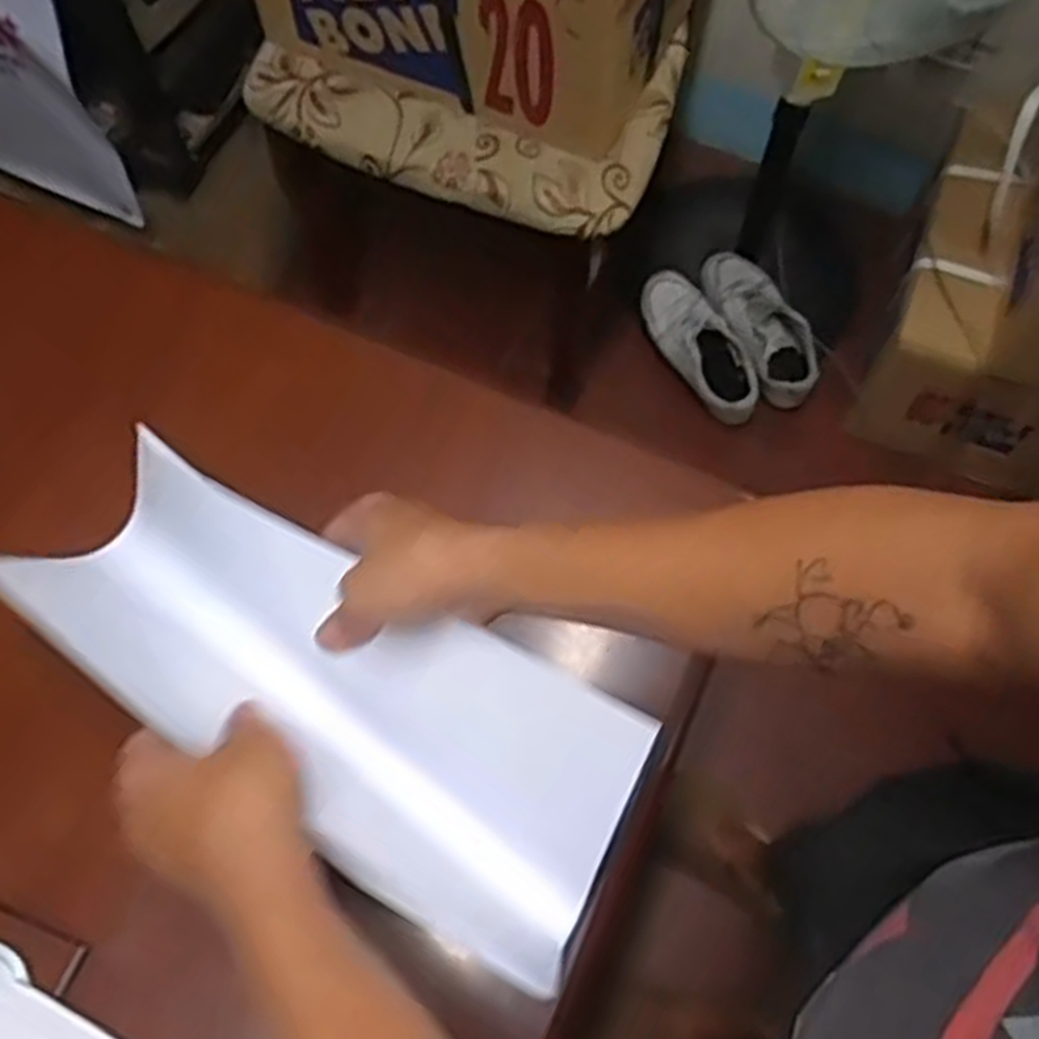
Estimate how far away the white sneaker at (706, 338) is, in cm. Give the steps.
Edge pixels: (645, 281), (753, 413)
Actual size across the line of sight ≈ 25.7 cm
Size in the image = sqrt((753 - 645)^2 + (413 - 281)^2) = 171 px
Focal length ≈ 1020 px
Depth = focal length * actual size / size in the image = 1020 * 25.7 / 171 = 153.3 cm
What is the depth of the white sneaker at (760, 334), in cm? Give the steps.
Edge pixels: (720, 252), (804, 402)
Actual size across the line of sight ≈ 26.1 cm
Size in the image = sqrt((804 - 720)^2 + (402 - 252)^2) = 172 px
Depth = focal length * actual size / size in the image = 1020 * 26.1 / 172 = 154.8 cm
